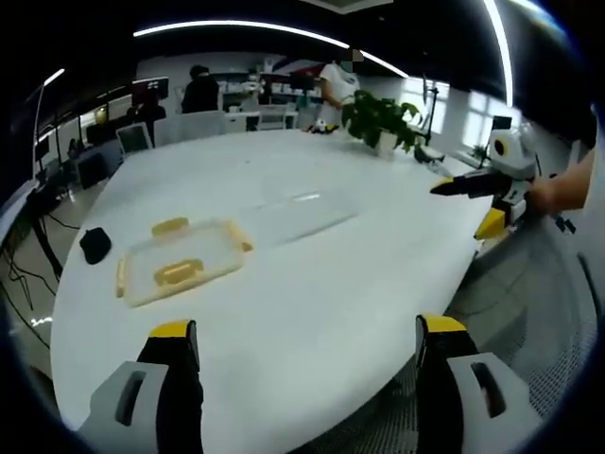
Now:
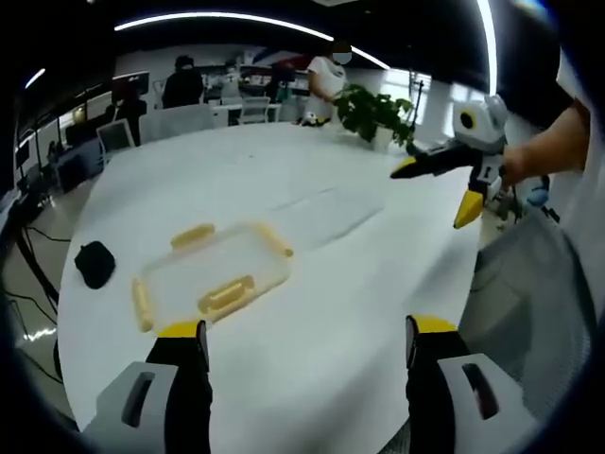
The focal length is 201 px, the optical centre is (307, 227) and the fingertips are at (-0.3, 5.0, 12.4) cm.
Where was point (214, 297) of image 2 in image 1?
[166, 272]
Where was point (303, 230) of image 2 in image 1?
[270, 228]
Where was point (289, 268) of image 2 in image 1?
[244, 260]
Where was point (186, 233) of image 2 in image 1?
[164, 223]
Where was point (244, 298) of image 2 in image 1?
[195, 278]
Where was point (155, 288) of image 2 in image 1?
[134, 265]
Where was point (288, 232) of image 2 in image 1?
[253, 230]
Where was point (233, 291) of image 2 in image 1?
[183, 270]
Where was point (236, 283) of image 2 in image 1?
[185, 263]
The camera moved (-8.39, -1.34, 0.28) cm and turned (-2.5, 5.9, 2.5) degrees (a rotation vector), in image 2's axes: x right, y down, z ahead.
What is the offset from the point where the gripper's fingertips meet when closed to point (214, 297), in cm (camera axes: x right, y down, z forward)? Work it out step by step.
Same point in image 1: (166, 272)
Lens distortion: too large to triangulate
Depth by eye ≈ 15.4 cm
Right of the camera ≈ -8.1 cm
Down from the camera ≈ 6.1 cm
From the fingertips = (right, down, depth) - fingertips = (-8.1, 6.1, 15.4) - (-0.3, 5.0, 12.4) = (-7.8, 1.1, 3.0) cm
Between the fingers? no
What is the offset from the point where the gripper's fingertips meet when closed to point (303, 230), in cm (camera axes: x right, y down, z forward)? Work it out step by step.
Same point in image 1: (270, 228)
Lens distortion: small
With the camera's turn undone = (270, 228) rotated by (2.5, -5.9, -2.5) degrees = (248, 221)
Parallax in x = 248 - 303 = -55 px
Pixels from centre = 248 - 307 = -59 px
Depth = (focal length * move right - pixels from centre * move ahead) / parallax = (201 * (-8.39) - (-59) * 0.28) / (-55) = (-1686.39 - (-16.52)) / (-55) = -1669.87 / (-55) = 30.4 cm
Right of the camera = (x - centre x) * depth / focal length = (303 - 307) * 30.4 / 201 = -0.6 cm
Down from the camera = (y - centre y) * depth / focal length = (230 - 227) * 30.4 / 201 = 0.5 cm
From the fingertips = (right, down, depth) - fingertips = (-0.6, 0.5, 30.4) - (-0.3, 5.0, 12.4) = (-0.3, -4.5, 18.0) cm
Between the fingers? no
